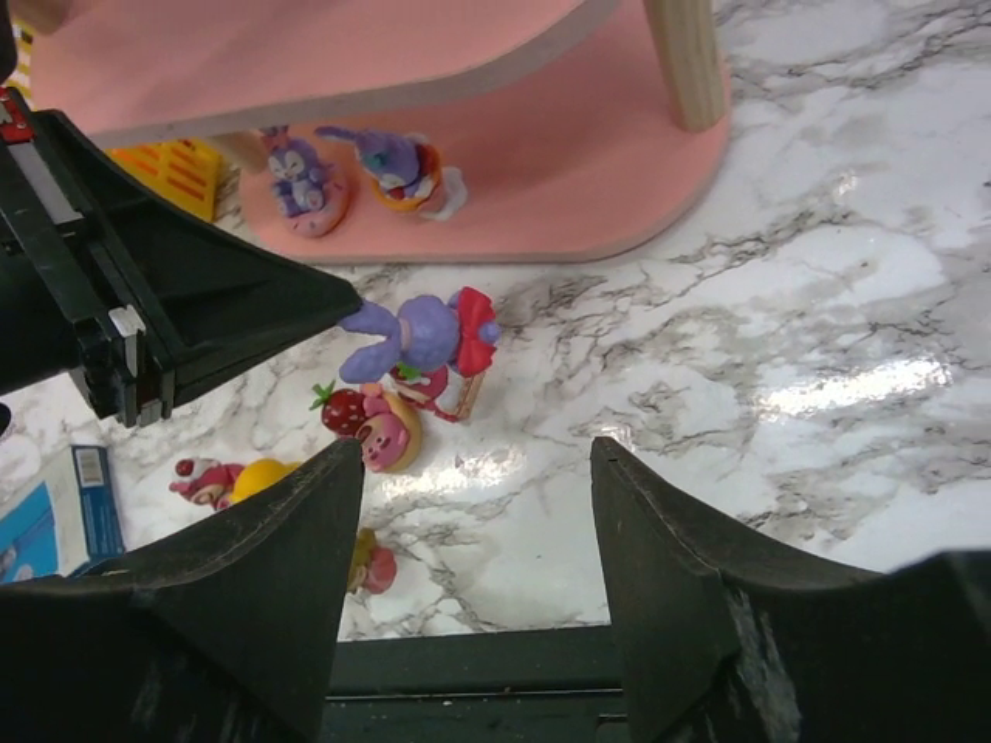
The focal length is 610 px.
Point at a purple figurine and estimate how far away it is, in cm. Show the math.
Position in the image: (431, 333)
Edge pixels: (416, 297), (420, 372)
Span in pixels = sqrt((420 - 416)^2 + (372 - 297)^2) = 75 px
Physical span: about 3.5 cm
Depth = focal length * physical span / span in pixels = 610 * 3.5 / 75 = 28.5 cm
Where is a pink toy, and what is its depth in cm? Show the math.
Position in the image: (205, 480)
Edge pixels: (199, 503), (211, 460)
Span in pixels = sqrt((211 - 199)^2 + (503 - 460)^2) = 45 px
Physical span: about 3.3 cm
Depth = focal length * physical span / span in pixels = 610 * 3.3 / 45 = 44.7 cm
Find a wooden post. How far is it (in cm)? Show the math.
Position in the image: (683, 27)
Edge pixels: (662, 68), (719, 55)
Span in pixels = sqrt((719 - 662)^2 + (68 - 55)^2) = 58 px
Physical span: about 2.9 cm
Depth = focal length * physical span / span in pixels = 610 * 2.9 / 58 = 30.5 cm
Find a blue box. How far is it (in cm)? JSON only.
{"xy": [59, 525], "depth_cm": 52.4}
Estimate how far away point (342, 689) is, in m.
0.411
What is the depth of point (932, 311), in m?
0.311
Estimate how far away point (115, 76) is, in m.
0.323
